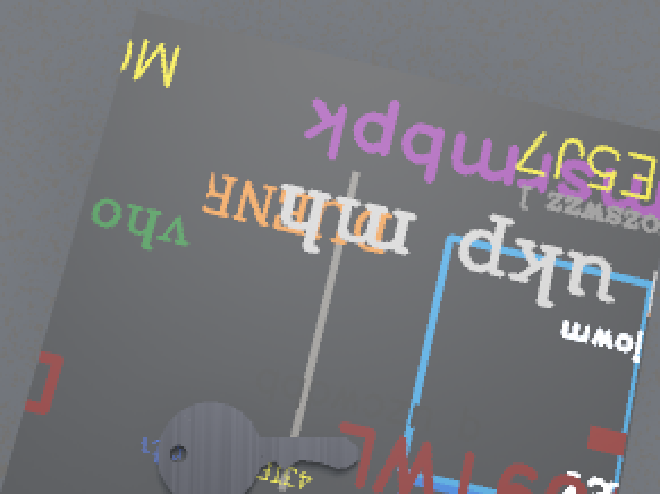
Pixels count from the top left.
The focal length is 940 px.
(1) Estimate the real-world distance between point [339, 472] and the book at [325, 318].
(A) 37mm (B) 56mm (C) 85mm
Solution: A
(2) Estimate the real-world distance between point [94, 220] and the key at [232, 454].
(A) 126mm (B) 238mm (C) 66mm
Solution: C
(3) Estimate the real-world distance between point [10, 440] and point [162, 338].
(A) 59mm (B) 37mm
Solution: A
